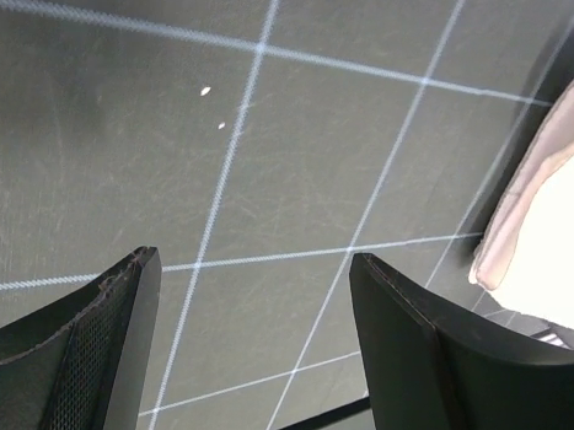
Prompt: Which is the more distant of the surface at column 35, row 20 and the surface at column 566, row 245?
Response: surface at column 566, row 245

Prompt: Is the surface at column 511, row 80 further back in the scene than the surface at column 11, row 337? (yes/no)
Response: yes

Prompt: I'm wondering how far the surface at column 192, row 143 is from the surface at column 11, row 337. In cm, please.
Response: 12.9

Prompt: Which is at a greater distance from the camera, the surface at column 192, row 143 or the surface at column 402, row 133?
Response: surface at column 402, row 133

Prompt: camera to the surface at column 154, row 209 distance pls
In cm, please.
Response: 20.4

